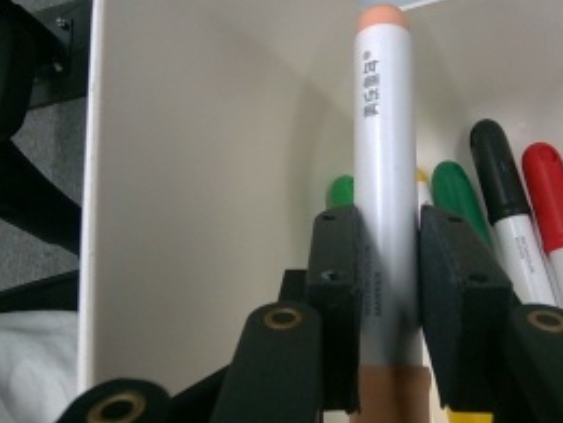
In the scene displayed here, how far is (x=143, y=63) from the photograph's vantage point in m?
0.10

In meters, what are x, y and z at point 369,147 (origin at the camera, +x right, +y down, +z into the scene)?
(0.020, -0.014, 0.102)

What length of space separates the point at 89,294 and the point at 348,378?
4.2cm

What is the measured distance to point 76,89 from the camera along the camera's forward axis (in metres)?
1.23

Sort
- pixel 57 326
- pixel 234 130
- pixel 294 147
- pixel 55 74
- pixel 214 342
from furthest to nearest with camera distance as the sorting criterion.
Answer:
pixel 55 74 > pixel 57 326 > pixel 294 147 > pixel 234 130 > pixel 214 342

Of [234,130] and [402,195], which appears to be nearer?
[402,195]

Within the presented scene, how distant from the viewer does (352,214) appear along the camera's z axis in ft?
0.31

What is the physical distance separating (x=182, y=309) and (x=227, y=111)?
2.36 inches

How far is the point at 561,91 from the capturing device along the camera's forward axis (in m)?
0.18

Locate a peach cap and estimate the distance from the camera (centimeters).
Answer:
(389, 415), 8.1 centimeters

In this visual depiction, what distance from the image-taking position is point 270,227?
147 mm

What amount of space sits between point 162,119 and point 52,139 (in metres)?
1.25

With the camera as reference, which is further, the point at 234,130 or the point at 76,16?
the point at 76,16

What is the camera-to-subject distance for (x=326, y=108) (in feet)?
0.60

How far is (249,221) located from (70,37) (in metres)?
1.35

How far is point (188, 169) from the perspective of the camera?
0.11 metres

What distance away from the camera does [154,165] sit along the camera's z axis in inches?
3.79

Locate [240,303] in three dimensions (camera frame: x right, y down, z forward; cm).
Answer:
(-0.8, 1.9, 9.8)
